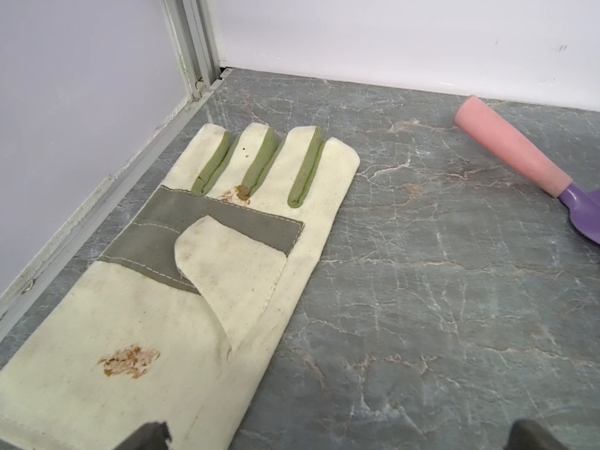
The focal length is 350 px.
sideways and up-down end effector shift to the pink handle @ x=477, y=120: 11.9 centimeters to the right, then 4.4 centimeters up.
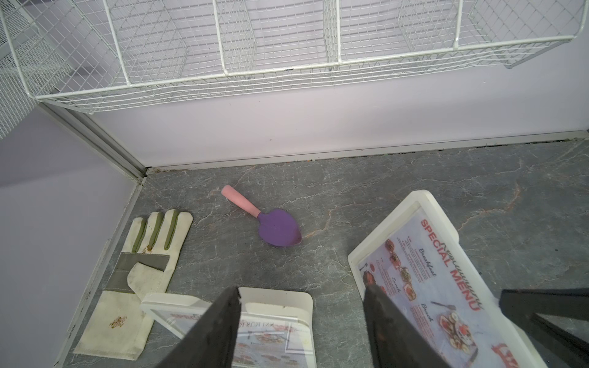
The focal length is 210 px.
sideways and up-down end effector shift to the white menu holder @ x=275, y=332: 2.0 centimeters to the left, then 11.6 centimeters down.
